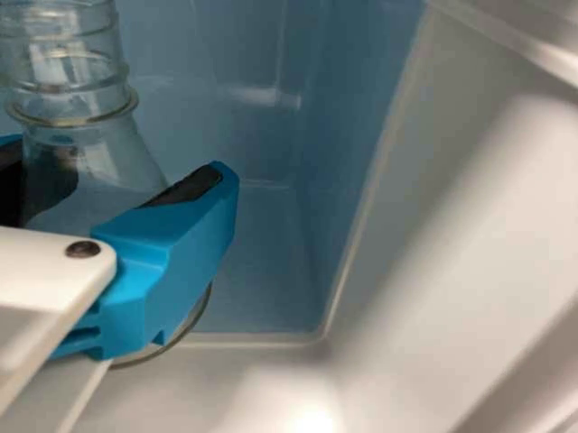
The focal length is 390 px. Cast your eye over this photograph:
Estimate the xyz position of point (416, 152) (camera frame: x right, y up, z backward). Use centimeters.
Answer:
(3.7, 1.8, -11.2)

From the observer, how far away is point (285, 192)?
280 mm

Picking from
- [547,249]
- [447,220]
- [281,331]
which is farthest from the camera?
[281,331]

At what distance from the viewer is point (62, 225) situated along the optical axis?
98mm

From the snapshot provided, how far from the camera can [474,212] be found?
85 mm

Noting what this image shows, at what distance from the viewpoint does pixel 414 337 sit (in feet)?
0.359

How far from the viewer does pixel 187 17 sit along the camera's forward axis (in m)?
0.214

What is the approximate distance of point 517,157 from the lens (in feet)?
0.242

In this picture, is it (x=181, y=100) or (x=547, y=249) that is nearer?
(x=547, y=249)

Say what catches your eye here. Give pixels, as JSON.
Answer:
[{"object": "flask", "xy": [82, 135]}]

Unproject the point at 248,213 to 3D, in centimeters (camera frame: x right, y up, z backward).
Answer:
(-2.4, 0.3, -26.1)

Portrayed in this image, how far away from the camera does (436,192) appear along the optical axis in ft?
0.330

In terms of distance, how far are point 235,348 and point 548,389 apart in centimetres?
13.8

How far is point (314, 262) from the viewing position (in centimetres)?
22.0

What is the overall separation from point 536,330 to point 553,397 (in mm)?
21

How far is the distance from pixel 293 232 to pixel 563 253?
0.192 meters

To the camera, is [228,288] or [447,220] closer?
[447,220]
